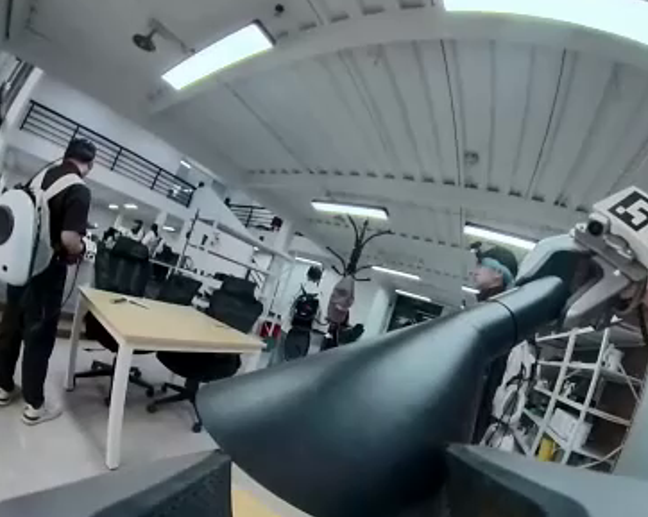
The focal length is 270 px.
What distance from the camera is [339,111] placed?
251.2cm

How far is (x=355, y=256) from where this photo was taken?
165.9 cm

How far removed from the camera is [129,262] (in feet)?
6.357

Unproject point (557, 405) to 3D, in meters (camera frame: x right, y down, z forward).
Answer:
(2.959, 1.697, 2.360)

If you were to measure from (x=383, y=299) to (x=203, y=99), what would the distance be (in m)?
4.119

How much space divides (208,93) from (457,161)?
2663 mm

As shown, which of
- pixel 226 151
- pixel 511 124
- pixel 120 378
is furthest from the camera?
pixel 226 151

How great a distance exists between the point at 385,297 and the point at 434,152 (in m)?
2.975

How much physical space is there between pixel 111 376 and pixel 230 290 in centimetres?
118.5

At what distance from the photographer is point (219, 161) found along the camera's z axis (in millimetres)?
4118

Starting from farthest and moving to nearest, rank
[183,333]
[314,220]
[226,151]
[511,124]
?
[314,220]
[226,151]
[511,124]
[183,333]

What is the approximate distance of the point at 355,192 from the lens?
357.8 centimetres

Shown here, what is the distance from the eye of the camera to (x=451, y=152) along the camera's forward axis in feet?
8.043

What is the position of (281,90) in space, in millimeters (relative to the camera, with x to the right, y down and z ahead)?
(-397, -1599, 2439)

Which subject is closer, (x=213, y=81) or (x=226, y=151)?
(x=213, y=81)

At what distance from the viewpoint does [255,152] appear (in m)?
3.827

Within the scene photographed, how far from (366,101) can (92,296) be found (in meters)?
2.531

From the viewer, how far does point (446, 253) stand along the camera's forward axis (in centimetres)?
441.8

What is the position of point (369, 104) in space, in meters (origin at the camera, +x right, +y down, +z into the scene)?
(0.383, -1.371, 2.295)

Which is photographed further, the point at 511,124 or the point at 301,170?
the point at 301,170

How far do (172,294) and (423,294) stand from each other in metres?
4.162

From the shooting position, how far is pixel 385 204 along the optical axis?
3864mm

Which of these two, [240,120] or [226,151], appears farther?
[226,151]
